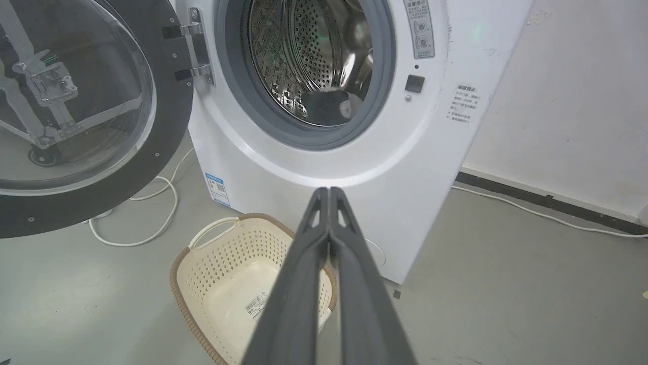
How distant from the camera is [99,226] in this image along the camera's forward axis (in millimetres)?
733

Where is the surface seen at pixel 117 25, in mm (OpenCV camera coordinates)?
(-305, -230, 356)

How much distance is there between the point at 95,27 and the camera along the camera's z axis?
33.9cm

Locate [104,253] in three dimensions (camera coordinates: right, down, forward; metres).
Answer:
(-0.597, 0.204, 0.662)

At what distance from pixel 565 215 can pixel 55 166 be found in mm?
1325

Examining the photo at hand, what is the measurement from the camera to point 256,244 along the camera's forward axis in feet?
2.066

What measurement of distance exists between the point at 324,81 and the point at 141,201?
719 mm

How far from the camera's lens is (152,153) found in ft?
1.499

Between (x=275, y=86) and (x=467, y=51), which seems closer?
(x=467, y=51)

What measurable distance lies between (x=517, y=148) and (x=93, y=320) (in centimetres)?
125.5

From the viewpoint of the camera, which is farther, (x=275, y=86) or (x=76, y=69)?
(x=275, y=86)

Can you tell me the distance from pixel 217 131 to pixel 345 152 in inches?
12.44

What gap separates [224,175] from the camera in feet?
2.225

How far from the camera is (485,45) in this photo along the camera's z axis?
27.4 cm

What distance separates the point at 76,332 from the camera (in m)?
0.506

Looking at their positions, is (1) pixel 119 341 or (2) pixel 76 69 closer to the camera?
(2) pixel 76 69

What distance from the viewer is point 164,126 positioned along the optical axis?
46.5 centimetres
